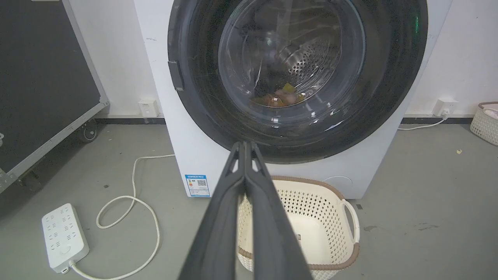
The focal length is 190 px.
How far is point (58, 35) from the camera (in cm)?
77.4
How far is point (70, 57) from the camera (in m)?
0.839
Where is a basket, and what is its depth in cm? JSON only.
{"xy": [313, 202], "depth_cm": 59.4}
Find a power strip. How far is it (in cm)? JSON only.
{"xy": [66, 244], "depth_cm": 54.6}
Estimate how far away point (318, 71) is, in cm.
44.3
